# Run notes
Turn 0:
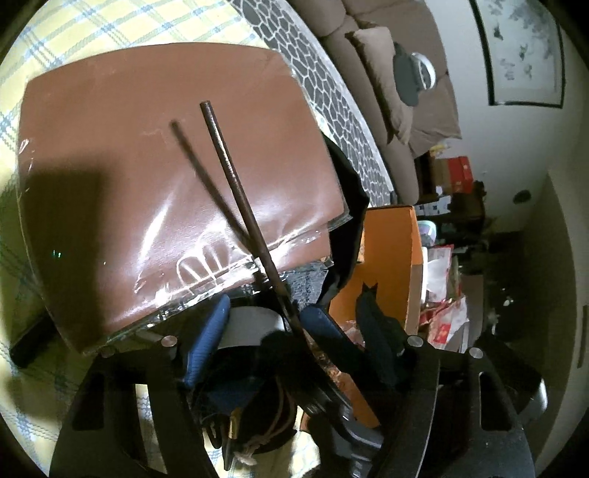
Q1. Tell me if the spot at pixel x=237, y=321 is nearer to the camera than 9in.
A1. Yes.

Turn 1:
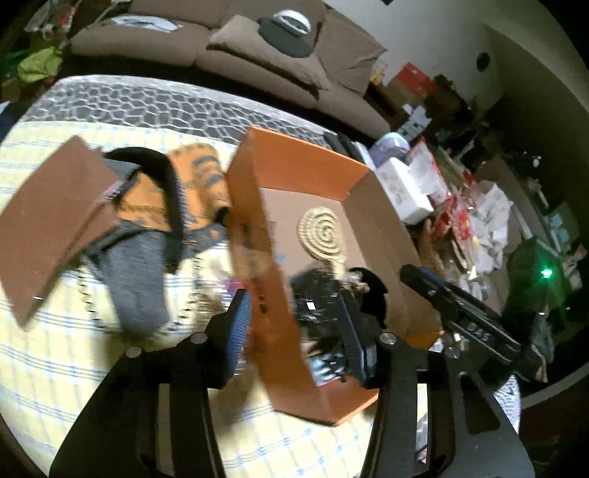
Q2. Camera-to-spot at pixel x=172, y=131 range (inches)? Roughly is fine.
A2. 11in.

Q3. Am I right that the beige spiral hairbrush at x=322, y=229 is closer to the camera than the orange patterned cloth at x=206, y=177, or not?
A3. No.

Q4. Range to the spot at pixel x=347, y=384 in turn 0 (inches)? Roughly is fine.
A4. 8in.

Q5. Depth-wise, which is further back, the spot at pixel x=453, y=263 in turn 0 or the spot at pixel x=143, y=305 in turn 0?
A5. The spot at pixel x=453, y=263 in turn 0.

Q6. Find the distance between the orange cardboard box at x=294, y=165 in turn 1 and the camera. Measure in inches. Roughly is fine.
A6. 12in.

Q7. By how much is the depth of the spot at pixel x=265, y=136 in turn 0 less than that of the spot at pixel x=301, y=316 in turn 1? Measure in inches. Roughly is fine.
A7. 3in.

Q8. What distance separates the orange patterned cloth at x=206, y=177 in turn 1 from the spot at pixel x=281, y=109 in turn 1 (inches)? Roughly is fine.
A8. 35in.

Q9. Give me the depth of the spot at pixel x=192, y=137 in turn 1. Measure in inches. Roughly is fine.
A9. 12in.

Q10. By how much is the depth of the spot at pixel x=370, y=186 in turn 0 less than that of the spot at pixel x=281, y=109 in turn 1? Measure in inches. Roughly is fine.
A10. 20in.

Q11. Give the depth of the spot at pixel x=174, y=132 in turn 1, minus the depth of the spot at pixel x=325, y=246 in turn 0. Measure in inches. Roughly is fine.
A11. 5in.

